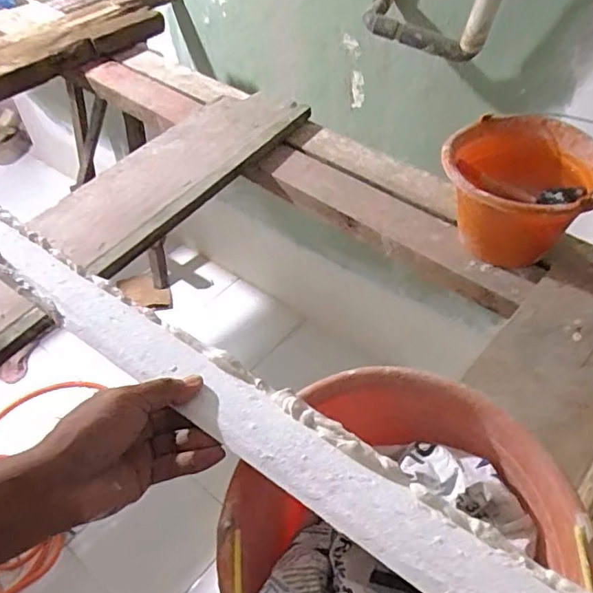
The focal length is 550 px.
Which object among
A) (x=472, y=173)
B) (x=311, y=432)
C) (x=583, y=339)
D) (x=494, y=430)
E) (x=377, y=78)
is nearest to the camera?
(x=311, y=432)

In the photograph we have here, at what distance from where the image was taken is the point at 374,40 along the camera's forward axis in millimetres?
1229

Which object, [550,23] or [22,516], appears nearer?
[22,516]

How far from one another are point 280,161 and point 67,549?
1.366 metres

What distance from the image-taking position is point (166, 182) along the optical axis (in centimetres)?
104.0

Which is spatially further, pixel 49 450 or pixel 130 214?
pixel 130 214

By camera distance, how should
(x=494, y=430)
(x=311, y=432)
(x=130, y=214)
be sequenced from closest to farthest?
(x=311, y=432)
(x=494, y=430)
(x=130, y=214)

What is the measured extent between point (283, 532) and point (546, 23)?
1.089 meters

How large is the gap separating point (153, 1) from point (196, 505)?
62.62 inches

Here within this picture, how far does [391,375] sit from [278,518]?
160 millimetres

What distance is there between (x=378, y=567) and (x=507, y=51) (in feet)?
3.492

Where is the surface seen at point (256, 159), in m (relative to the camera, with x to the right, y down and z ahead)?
(-0.082, -0.282, 1.136)

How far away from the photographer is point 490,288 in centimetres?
88.4

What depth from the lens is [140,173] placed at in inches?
42.21

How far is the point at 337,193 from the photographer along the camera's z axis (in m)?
1.102

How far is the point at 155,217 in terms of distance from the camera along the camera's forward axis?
968mm

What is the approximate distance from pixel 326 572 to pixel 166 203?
73.4 cm

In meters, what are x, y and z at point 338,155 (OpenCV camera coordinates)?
(0.088, -0.295, 1.151)

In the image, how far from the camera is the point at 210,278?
2.591 meters

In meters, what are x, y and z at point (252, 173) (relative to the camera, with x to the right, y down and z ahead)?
(-0.092, -0.256, 1.138)

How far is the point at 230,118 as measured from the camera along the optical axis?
4.052ft

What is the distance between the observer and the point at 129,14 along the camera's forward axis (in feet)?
5.042
